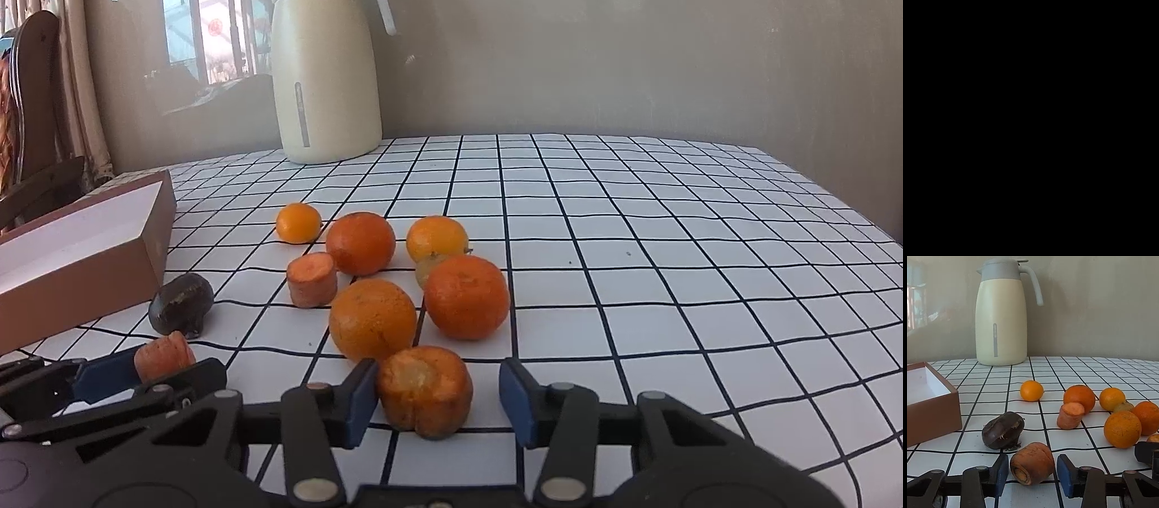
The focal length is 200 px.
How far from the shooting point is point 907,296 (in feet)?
1.780

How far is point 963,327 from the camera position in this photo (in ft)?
1.938

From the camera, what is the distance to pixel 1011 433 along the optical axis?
0.177m

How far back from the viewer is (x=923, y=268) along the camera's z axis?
521 mm

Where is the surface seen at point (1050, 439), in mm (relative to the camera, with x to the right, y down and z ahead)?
(19, 60, 207)

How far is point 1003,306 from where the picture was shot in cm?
45.3

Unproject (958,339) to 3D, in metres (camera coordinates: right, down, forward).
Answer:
(-0.231, -0.138, 0.600)

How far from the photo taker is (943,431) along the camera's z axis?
20.7cm

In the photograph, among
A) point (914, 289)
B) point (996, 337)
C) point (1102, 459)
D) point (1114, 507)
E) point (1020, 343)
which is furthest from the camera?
point (914, 289)

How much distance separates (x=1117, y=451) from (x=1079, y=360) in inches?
15.82

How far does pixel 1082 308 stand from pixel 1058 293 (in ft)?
0.281

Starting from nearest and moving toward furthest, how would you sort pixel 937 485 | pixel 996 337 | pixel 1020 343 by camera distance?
1. pixel 937 485
2. pixel 996 337
3. pixel 1020 343

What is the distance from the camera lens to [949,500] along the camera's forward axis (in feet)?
0.405

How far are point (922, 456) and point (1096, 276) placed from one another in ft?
2.107

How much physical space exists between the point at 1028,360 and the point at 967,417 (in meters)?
0.324

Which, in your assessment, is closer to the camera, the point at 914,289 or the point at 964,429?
the point at 964,429

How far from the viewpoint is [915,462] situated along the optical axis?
6.36 inches

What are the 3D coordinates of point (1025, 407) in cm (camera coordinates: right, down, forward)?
(-1.1, 3.5, 27.7)

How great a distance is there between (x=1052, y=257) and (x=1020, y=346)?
311mm

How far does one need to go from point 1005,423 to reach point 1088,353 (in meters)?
0.512

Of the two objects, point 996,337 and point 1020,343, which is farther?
point 1020,343

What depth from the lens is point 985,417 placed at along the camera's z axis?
0.824ft
